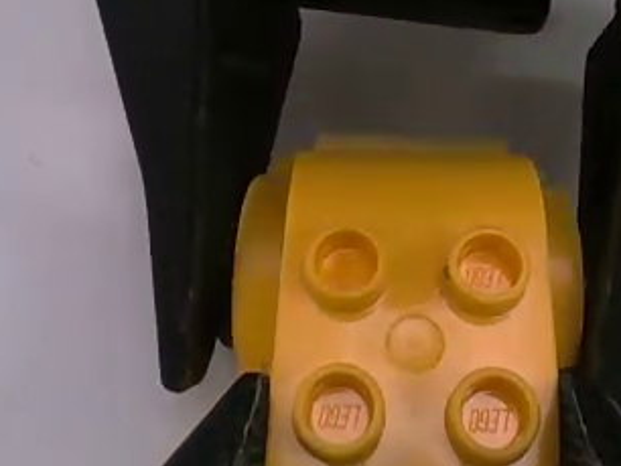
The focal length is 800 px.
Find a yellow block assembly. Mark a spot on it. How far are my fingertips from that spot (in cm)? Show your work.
Where the fingertips would meet: pixel (398, 420), depth ≈ 9.5 cm
Yellow block assembly: pixel (402, 276), depth ≈ 9.2 cm
Forward = object depth − fingertip depth = 9.2 − 9.5 = -0.3 cm
Right of the fingertips ≈ 0.0 cm
Down from the fingertips ≈ -1.8 cm
Total distance = √(forward² + right² + down²) = √((-0.3)² + 0.0² + (-1.8)²) = 1.8 cm
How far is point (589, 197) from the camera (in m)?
0.137
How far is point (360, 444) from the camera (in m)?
0.081
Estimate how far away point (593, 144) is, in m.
0.142
